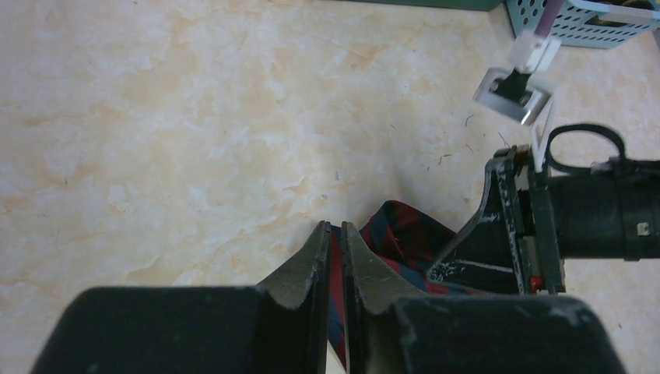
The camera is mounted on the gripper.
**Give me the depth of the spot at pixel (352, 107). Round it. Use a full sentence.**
The estimated depth of the spot at pixel (352, 107) from the camera is 37 centimeters.

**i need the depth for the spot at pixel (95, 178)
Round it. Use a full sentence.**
The spot at pixel (95, 178) lies at roughly 29 centimeters from the camera.

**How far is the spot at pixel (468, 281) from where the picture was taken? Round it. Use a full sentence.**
Measured from the camera, the spot at pixel (468, 281) is 26 centimeters away.

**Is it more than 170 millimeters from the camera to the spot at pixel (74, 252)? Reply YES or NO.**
YES

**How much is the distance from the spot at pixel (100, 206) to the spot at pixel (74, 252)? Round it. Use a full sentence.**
The spot at pixel (100, 206) and the spot at pixel (74, 252) are 4 centimeters apart.

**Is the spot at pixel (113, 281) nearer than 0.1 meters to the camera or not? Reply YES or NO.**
NO

